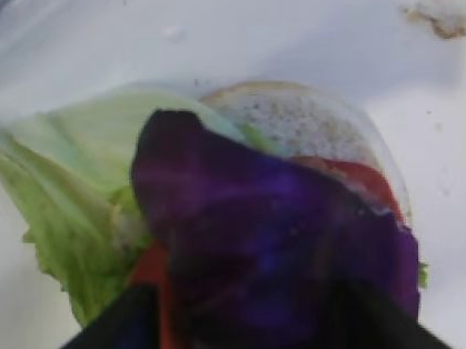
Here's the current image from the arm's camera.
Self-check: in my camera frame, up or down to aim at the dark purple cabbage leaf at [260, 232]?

Up

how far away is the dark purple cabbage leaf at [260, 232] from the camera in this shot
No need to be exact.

~10 cm

